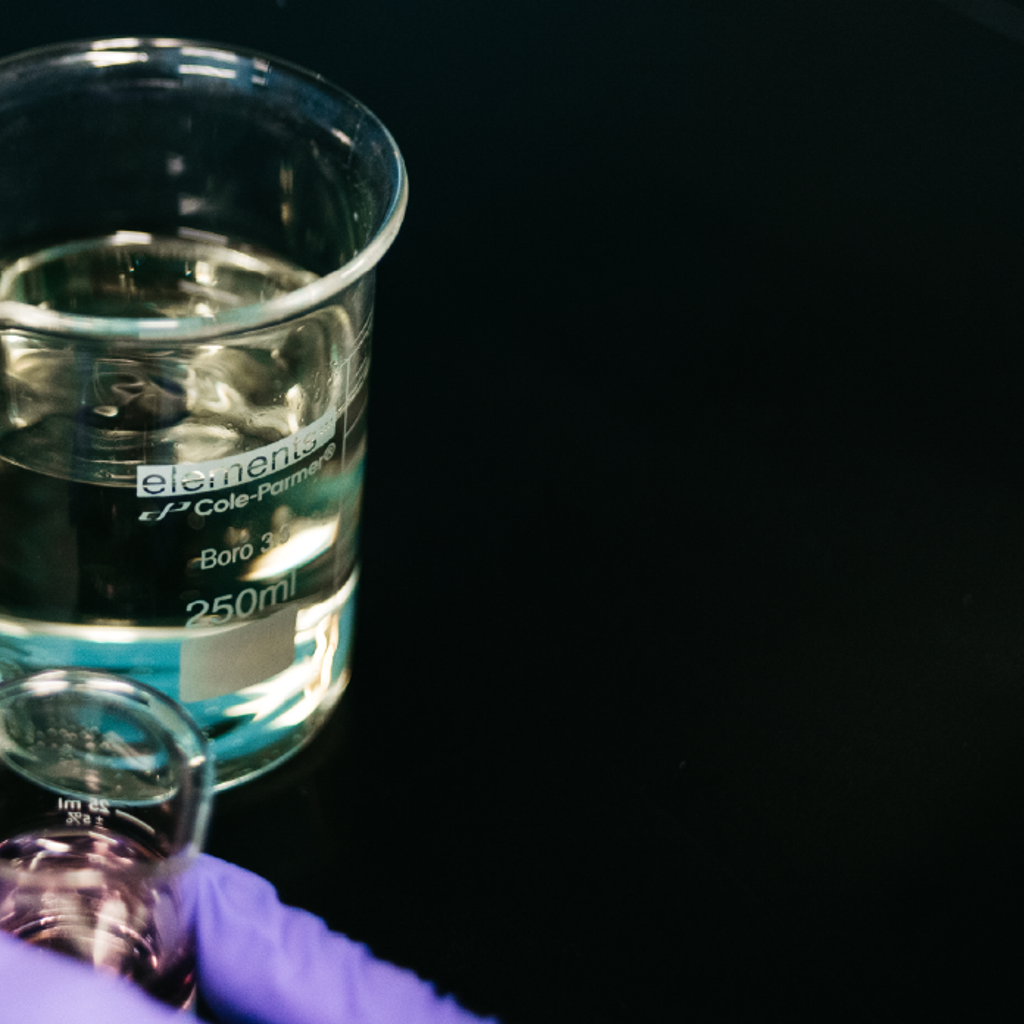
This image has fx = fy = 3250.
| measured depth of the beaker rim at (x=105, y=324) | 42 centimeters |
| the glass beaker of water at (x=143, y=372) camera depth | 46 centimeters |
